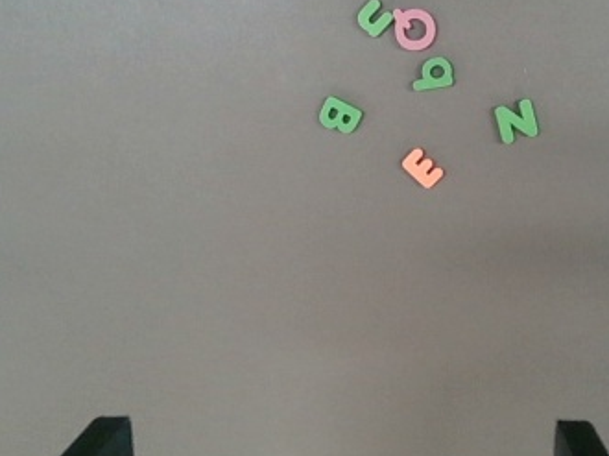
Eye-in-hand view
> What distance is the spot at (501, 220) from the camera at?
595 mm
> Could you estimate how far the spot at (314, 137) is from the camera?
600 mm
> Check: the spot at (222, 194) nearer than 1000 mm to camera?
yes
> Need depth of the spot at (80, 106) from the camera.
621 mm
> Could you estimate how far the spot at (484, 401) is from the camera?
638 mm
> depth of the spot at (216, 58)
595 mm
